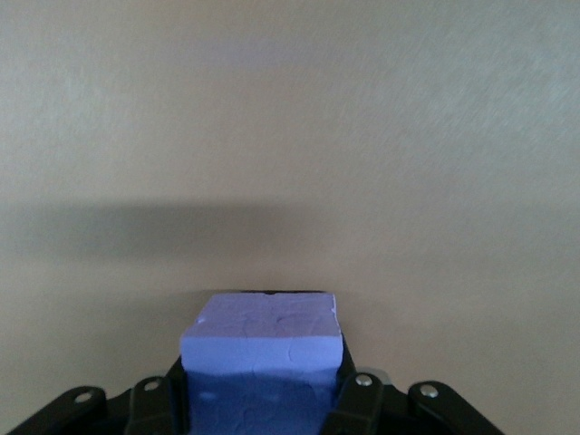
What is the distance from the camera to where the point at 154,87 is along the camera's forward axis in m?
0.159

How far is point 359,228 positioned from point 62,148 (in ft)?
0.483

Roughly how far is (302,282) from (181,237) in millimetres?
63

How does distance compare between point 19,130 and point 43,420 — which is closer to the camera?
point 43,420

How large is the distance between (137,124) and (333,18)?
10.0cm

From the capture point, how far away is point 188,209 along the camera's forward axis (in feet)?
0.554

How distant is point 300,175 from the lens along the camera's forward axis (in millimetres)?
162

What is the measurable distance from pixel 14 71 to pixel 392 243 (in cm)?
19.4

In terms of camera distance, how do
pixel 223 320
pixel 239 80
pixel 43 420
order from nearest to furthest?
pixel 43 420, pixel 223 320, pixel 239 80

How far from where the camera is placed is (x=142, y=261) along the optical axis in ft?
0.576

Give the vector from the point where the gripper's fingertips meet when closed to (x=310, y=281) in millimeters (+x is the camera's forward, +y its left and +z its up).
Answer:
(8, -20, 29)

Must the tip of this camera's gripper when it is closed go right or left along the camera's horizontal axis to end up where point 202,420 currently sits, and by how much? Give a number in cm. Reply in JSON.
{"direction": "left", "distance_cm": 2.1}

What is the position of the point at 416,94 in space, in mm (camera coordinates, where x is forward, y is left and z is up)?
(152, -54, 54)

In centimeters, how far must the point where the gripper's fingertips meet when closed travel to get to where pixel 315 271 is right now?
4.1

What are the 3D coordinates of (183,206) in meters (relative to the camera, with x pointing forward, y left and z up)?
(0.168, 0.052, 0.006)

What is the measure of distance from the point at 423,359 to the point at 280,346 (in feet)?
0.302

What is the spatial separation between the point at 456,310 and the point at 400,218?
5.3 centimetres

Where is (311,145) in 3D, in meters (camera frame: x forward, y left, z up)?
(0.159, -0.009, 0.033)

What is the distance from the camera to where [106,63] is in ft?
0.520

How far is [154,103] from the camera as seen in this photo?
0.160 metres

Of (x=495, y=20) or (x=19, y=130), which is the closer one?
(x=495, y=20)

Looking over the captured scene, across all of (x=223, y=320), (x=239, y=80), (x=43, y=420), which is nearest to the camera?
(x=43, y=420)

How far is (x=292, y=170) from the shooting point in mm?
162

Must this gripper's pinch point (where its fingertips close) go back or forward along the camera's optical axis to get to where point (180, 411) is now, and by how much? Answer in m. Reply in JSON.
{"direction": "back", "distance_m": 0.049}

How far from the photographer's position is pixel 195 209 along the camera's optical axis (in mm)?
168

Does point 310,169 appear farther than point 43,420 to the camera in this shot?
Yes

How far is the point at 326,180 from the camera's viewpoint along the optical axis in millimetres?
162
